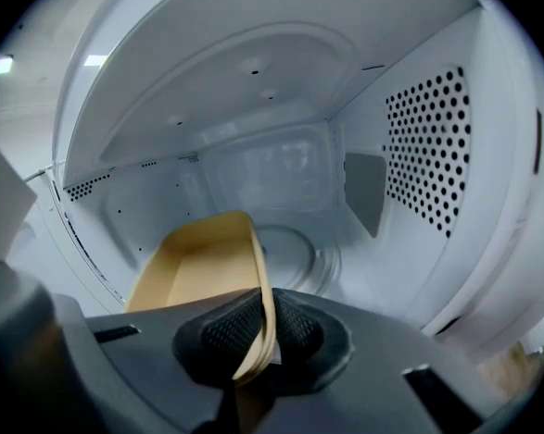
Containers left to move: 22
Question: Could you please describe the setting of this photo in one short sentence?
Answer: The view looks into the white interior of an open microwave oven.

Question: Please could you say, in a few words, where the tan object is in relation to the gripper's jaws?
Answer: Held between the gripper's jaws

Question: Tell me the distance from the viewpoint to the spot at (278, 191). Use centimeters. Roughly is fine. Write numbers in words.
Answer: Twenty-nine centimetres.

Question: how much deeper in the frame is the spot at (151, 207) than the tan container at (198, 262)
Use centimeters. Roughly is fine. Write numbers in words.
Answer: Three centimetres.

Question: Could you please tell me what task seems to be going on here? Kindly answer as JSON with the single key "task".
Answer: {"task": "moving a tan container into or out of a microwave"}

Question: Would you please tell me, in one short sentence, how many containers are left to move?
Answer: There are 22 containers left to move.

